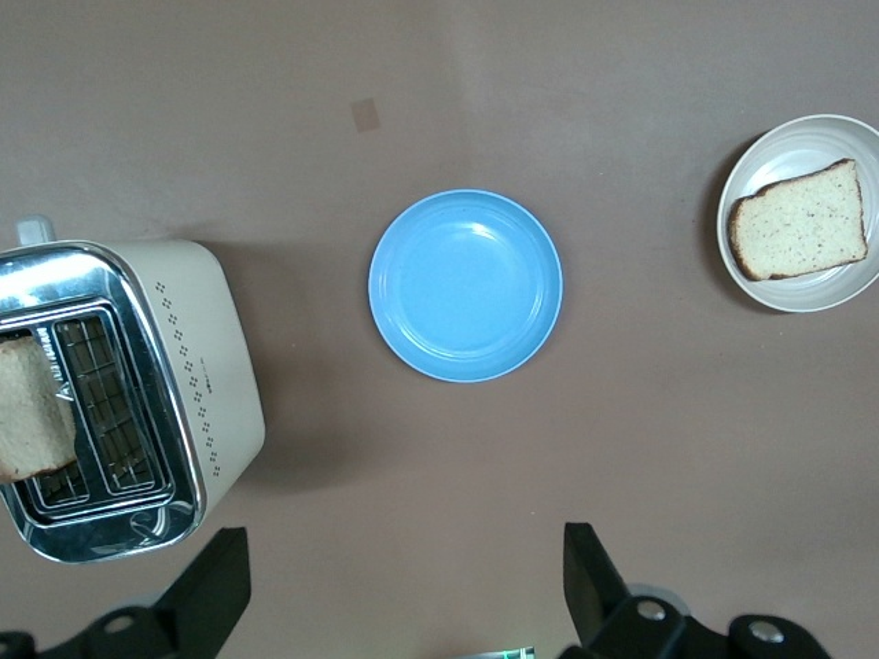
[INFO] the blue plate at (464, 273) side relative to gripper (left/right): right
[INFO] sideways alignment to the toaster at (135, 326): left: 8.5 inches
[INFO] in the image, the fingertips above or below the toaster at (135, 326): below
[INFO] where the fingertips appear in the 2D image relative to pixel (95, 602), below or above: above
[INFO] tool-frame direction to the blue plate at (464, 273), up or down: up
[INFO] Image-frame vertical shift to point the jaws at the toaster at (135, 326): up
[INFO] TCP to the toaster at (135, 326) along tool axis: 8.9 inches
